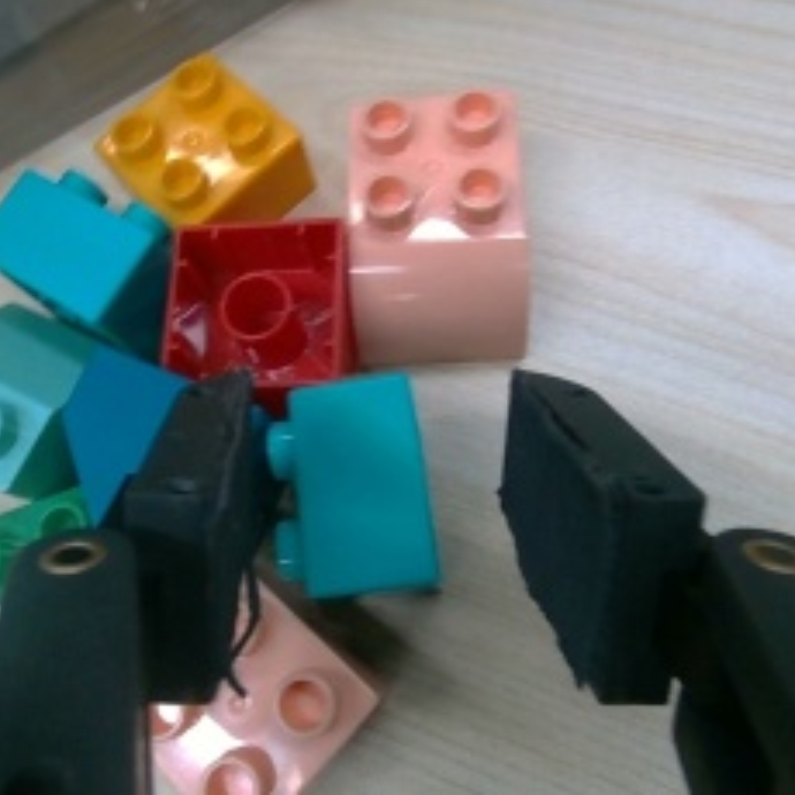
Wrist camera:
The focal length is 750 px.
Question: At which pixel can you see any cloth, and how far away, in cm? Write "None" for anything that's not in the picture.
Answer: None

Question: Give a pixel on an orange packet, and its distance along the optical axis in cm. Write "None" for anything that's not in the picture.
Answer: None

